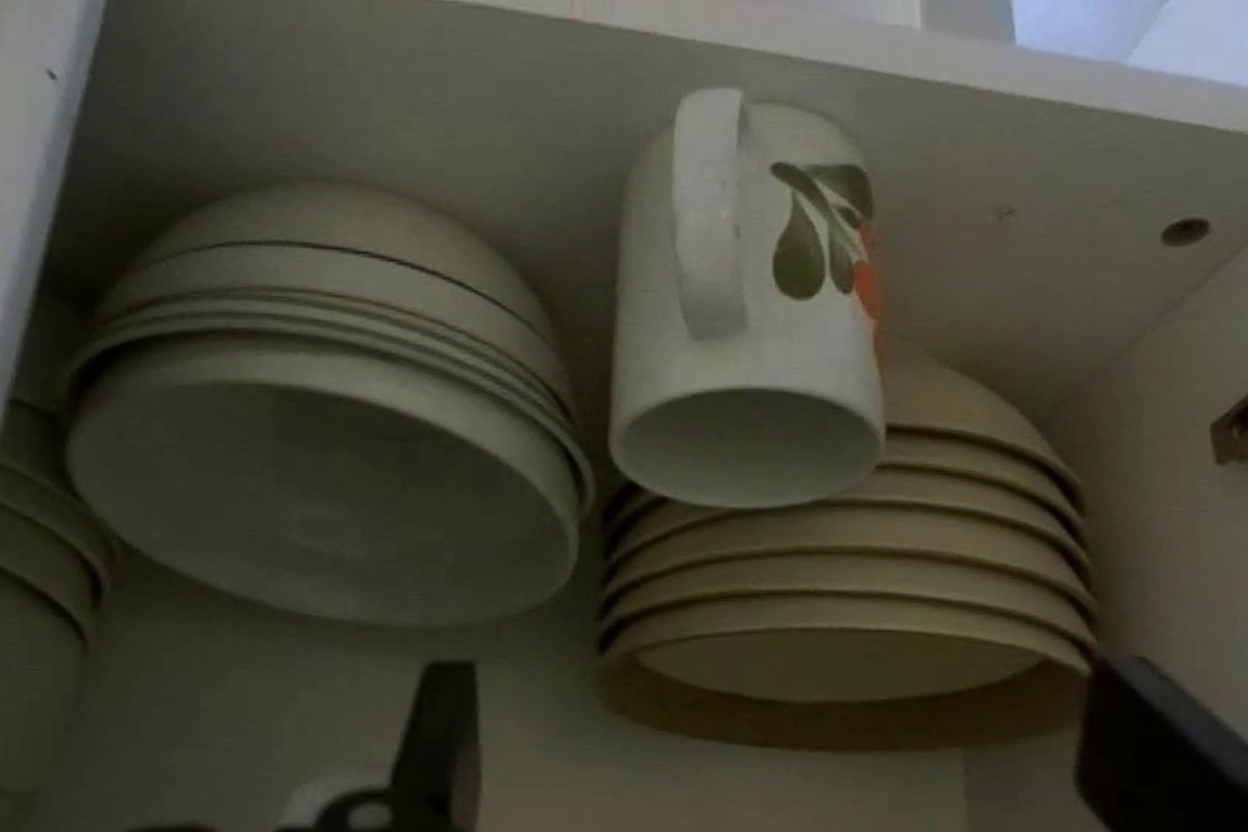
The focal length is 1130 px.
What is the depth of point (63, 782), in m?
0.496
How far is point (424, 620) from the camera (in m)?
0.489
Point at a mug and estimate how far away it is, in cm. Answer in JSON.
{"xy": [749, 382], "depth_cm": 30.5}
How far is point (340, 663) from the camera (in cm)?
52.9
